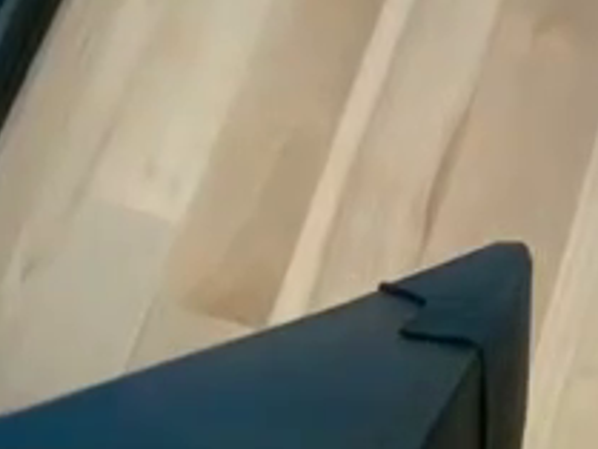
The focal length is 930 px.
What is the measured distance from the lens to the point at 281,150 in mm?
352

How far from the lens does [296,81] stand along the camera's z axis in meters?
0.360

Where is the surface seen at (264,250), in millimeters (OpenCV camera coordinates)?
(-10, 9, 341)

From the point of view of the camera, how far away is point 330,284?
1.069 feet

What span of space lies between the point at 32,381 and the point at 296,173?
0.389ft

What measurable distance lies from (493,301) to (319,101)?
10.83 inches

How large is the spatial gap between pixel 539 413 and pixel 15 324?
0.198 metres

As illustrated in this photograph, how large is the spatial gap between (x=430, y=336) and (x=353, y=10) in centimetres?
30.5

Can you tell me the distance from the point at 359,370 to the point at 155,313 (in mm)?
296

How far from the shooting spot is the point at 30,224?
0.388 meters

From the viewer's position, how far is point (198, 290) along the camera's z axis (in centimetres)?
34.7

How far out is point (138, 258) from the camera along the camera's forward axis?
0.361 m

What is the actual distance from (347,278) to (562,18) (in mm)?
121

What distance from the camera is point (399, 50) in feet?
1.133

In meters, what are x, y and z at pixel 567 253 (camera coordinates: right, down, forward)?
(0.087, 0.010, 0.293)

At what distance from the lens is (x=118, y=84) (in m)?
0.395

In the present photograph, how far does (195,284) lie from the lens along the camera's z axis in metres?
0.348

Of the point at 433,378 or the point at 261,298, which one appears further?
the point at 261,298

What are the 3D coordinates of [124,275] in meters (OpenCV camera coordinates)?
(-0.061, 0.018, 0.361)
